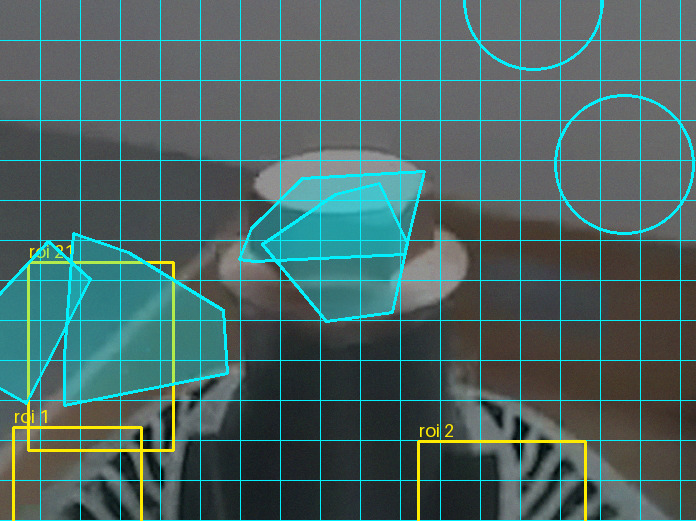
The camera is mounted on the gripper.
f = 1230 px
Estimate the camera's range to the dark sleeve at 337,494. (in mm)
The camera is separated from the dark sleeve at 337,494 by 110 mm.
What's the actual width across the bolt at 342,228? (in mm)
The width across the bolt at 342,228 works out to 17 mm.
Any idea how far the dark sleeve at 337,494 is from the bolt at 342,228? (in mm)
As the crow flies, the dark sleeve at 337,494 to the bolt at 342,228 is 24 mm.
